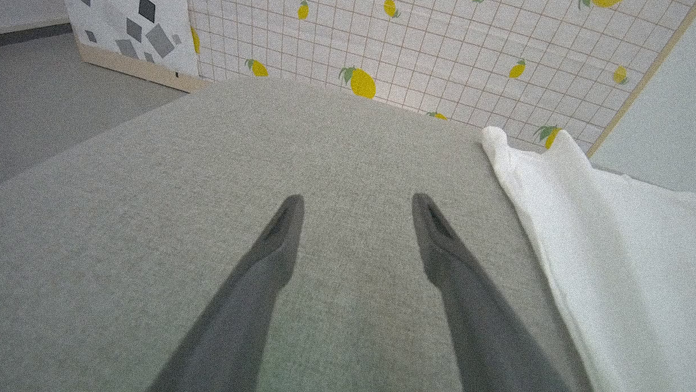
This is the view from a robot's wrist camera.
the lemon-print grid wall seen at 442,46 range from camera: 71.9 centimeters
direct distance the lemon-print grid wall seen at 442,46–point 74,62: 145.8 centimeters
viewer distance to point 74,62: 109.2 centimeters
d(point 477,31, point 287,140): 69.3 centimeters
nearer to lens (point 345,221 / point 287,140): point 345,221
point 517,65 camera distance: 69.8 centimeters
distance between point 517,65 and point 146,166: 83.7 centimeters
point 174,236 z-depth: 14.5 centimeters
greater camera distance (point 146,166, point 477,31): point 477,31
